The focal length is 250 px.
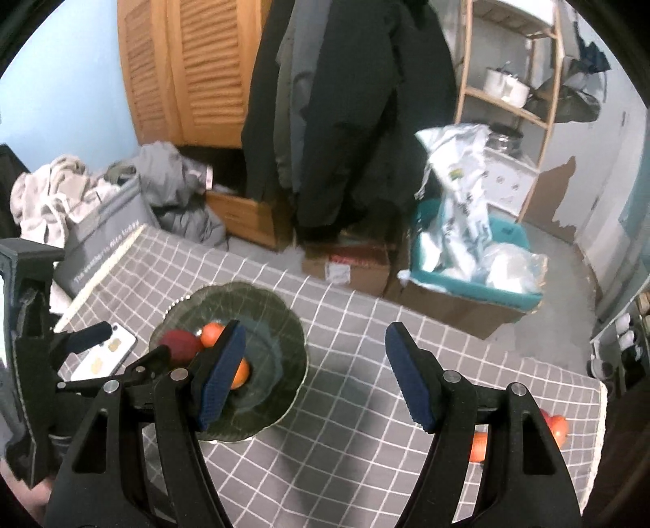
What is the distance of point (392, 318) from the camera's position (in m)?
0.361

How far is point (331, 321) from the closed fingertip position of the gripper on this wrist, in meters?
0.249

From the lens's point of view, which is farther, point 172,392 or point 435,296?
point 435,296

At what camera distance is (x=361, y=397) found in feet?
0.932

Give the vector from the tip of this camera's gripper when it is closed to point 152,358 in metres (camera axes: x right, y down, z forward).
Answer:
(-0.121, 0.034, 0.017)

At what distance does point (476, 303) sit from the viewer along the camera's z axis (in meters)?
0.474

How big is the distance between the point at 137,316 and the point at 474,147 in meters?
0.804

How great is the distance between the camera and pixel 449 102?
0.506 metres

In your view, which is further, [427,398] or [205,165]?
[205,165]

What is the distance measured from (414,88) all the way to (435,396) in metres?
0.558

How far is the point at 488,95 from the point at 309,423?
82.3 centimetres

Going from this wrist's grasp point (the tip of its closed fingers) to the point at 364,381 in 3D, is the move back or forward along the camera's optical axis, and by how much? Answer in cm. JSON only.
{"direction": "forward", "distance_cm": 16.9}

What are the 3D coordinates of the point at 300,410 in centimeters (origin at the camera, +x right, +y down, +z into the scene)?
(-1.9, 18.7, 27.9)

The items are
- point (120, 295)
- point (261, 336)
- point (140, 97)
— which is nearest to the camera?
point (261, 336)

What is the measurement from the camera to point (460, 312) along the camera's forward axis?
0.514 metres

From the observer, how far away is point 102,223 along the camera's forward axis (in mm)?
425

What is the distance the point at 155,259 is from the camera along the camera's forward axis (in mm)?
466

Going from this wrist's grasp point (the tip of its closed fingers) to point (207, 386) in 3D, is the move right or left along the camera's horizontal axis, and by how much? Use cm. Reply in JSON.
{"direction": "left", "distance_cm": 3.6}

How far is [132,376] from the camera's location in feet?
0.386

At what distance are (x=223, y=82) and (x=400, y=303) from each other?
78.0 cm

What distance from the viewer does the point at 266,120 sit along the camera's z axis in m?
0.523

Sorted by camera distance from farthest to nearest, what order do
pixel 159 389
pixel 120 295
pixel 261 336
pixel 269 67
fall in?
pixel 269 67
pixel 120 295
pixel 261 336
pixel 159 389

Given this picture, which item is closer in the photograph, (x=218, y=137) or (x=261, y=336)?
(x=261, y=336)

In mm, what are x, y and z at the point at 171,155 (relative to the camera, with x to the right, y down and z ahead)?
(-493, -369, 702)

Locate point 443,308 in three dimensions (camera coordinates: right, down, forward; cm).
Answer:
(30.0, 10.7, 52.4)

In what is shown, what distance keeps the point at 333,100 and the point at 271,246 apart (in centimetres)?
63.2
